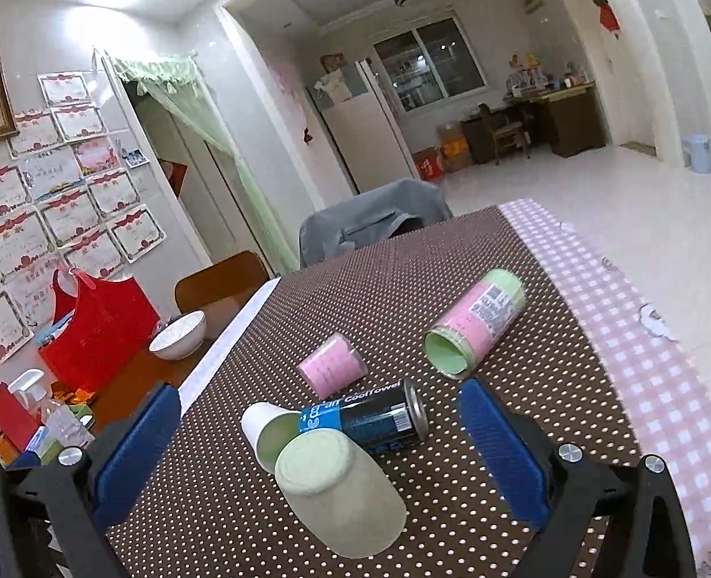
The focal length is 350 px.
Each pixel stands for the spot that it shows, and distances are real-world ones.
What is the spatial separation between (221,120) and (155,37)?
0.841 metres

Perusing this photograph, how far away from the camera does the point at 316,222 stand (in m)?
1.151

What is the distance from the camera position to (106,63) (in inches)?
47.92

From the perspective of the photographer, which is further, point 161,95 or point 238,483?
point 161,95

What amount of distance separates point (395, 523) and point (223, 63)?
2.791 metres

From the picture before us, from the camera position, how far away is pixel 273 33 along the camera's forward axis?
3080 millimetres

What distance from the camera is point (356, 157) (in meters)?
3.811

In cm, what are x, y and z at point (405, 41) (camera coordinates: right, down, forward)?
(81.1, -350.5, 407.8)

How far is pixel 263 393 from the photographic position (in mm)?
501

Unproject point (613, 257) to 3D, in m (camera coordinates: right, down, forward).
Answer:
(1.389, -0.157, 1.502)

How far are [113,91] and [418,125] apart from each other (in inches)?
166.40

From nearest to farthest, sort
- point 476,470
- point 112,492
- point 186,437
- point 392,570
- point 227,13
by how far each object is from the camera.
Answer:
1. point 112,492
2. point 392,570
3. point 476,470
4. point 186,437
5. point 227,13

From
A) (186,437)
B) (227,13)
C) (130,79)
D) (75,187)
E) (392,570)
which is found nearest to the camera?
(392,570)

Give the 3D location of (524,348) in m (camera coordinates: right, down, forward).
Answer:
(0.194, 0.068, 0.364)

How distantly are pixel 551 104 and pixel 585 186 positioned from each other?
1.240 meters

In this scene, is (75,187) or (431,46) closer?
(75,187)

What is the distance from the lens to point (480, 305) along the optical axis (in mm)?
367

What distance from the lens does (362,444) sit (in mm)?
294

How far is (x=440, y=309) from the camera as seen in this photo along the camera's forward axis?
51.2cm

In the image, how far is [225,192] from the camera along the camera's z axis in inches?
94.52

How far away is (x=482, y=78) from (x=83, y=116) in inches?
192.22

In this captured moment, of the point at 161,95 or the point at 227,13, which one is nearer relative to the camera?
the point at 161,95

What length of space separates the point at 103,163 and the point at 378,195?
120.5 cm
